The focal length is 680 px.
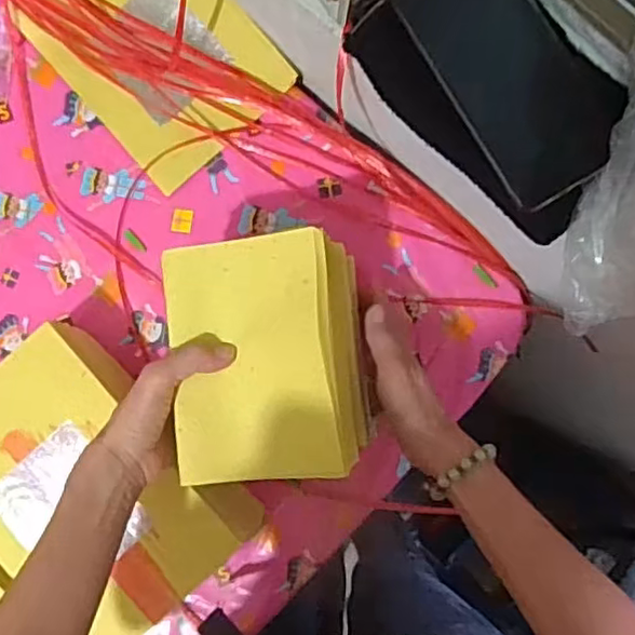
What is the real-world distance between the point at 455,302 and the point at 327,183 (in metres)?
0.154

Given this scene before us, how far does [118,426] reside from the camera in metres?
0.446

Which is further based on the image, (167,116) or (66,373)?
(167,116)

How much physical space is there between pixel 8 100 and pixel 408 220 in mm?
375

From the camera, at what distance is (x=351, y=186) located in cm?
60.4

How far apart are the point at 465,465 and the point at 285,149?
315 millimetres

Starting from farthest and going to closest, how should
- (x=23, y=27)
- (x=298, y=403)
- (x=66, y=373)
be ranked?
(x=23, y=27)
(x=66, y=373)
(x=298, y=403)

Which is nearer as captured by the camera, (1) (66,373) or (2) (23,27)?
(1) (66,373)

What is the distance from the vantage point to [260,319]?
1.510ft

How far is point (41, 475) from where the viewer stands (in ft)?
1.732

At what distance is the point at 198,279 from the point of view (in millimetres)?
469

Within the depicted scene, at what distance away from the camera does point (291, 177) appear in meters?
0.606

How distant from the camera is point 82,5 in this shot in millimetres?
600

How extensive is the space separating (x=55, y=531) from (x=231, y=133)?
14.25 inches

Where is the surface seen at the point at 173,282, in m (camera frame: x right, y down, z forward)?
(-0.101, -0.025, 0.473)

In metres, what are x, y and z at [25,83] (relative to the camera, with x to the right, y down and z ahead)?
(-0.264, -0.211, 0.601)

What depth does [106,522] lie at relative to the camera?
0.432 metres

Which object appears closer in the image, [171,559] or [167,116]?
[171,559]

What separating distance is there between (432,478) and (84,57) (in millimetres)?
465

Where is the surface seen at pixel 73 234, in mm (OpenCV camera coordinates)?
(-221, -75, 605)

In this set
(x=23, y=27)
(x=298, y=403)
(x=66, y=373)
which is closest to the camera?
(x=298, y=403)

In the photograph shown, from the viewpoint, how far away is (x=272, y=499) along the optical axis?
1.977 ft

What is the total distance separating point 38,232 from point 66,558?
1.031ft
